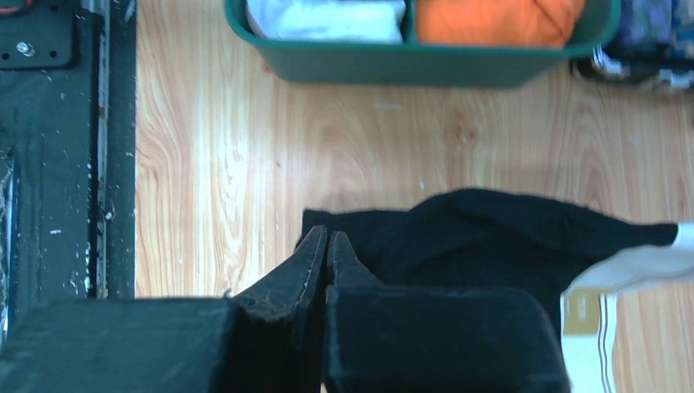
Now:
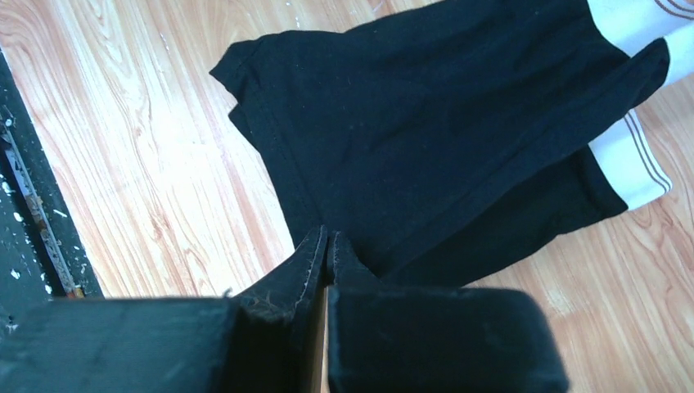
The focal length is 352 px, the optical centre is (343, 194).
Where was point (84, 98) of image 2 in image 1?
[189, 237]
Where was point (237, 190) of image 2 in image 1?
hidden
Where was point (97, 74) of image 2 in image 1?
[208, 221]
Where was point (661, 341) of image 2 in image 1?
out of view
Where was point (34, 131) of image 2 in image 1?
[131, 240]
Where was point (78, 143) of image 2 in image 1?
[167, 272]
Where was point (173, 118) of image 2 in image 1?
hidden
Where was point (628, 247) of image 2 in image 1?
out of view
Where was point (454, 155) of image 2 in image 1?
out of view
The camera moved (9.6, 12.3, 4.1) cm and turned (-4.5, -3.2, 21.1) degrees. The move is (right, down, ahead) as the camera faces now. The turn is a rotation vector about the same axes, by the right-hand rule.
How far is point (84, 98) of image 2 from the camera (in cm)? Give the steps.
Same point in image 1: (189, 237)
Lens distortion: small
With the camera's turn undone = (189, 237) rotated by (4.5, 3.2, -21.1) degrees = (233, 256)
Parallax in y = 256 - 98 = 158 px
Pixels from centre = 256 - 194 = 62 px
Depth = (focal length · move down - pixels from centre · move ahead) / parallax = (352 · 12.3 - 62 · 4.1) / 158 = (4329.6 - 254.2) / 158 = 4075.4 / 158 = 25.8 cm
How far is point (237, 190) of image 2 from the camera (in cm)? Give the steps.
Same point in image 1: hidden, so can't triangulate
Depth ≈ 24.6 cm
